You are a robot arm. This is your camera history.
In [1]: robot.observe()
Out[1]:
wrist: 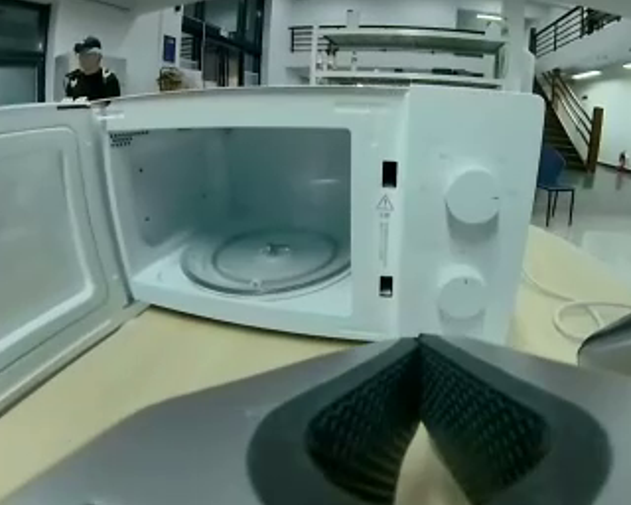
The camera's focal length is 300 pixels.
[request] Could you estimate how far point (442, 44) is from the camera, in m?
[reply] about 2.341 metres
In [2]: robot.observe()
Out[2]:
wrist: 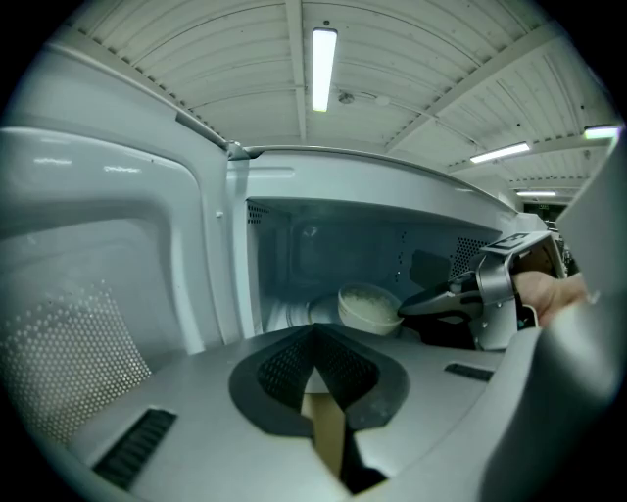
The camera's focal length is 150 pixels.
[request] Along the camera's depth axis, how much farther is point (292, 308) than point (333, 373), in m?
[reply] about 0.183 metres
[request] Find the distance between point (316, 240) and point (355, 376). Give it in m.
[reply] about 0.308 metres
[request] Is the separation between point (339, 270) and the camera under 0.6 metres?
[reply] yes
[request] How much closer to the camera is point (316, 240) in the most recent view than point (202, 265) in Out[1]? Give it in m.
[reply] 0.054 metres
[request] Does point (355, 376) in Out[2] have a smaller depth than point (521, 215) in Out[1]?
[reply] yes
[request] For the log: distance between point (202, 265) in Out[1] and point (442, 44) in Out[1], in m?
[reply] about 3.162 metres
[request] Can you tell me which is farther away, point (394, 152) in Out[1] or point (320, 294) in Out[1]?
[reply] point (320, 294) in Out[1]
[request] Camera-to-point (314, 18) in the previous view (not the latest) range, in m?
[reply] about 4.655 metres
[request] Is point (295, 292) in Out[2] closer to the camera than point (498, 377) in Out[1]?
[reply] no
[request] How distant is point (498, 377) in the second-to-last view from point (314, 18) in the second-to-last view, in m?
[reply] about 6.317 metres
